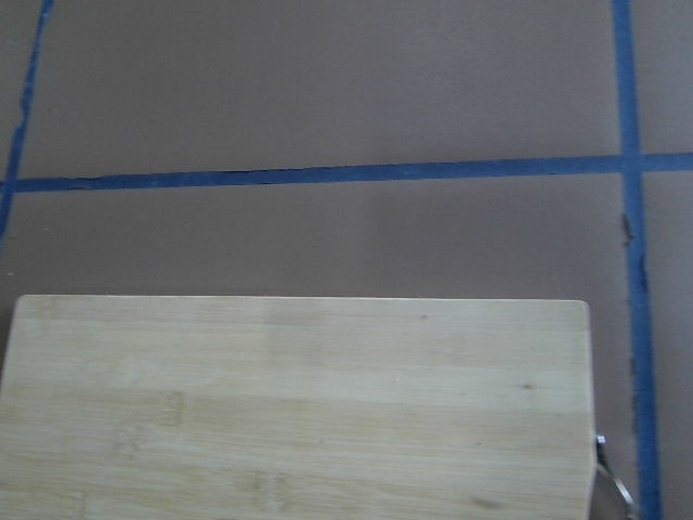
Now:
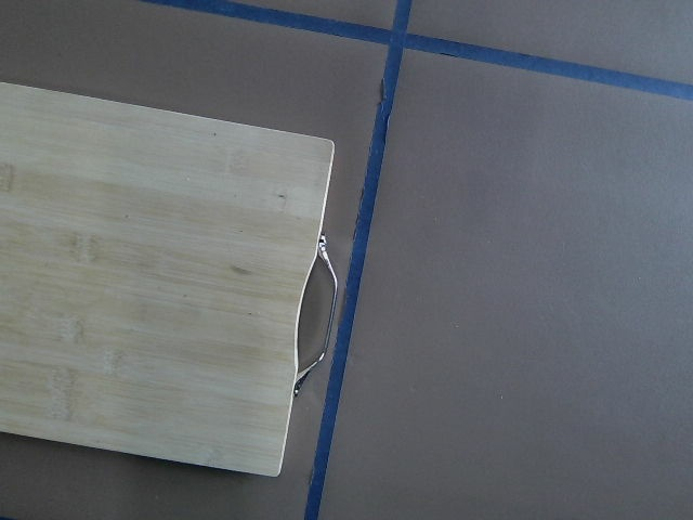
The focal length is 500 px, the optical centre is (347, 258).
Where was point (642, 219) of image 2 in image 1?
out of view
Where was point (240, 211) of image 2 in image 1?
[474, 416]
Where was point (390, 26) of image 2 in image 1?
[617, 151]
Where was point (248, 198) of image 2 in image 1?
[481, 396]
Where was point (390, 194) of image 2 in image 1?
[677, 362]
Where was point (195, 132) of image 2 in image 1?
[397, 318]
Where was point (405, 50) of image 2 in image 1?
[645, 174]
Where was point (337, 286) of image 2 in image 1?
[630, 511]
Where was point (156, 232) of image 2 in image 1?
[364, 459]
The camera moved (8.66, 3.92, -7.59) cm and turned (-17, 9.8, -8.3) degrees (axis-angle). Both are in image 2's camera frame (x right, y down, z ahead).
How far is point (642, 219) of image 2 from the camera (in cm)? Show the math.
In image 1: out of view, so can't triangulate
Estimated depth ≈ 36.2 cm
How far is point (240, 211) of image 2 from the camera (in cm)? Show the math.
In image 1: (474, 416)
Lens distortion: small
With the camera's turn undone = (474, 416) rotated by (17, -9.8, 8.3) degrees = (370, 270)
Shift in x = 370 − 240 = 130 px
Pixels from centre = 370 − 347 = 23 px
Depth = (focal length × move right − pixels from centre × move ahead) ÷ shift = (500 × 8.66 − 23 × (-7.59)) ÷ 130 = (4330 − (-174.57)) ÷ 130 = 4504.57 ÷ 130 = 34.7 cm
